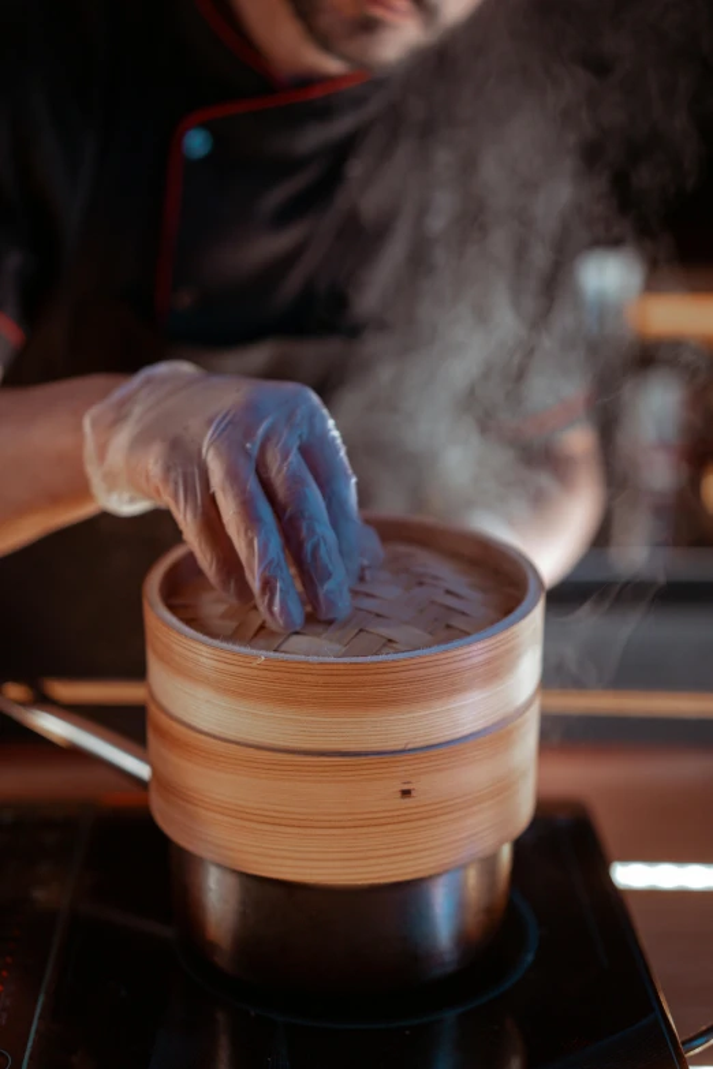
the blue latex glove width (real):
3.8 inches
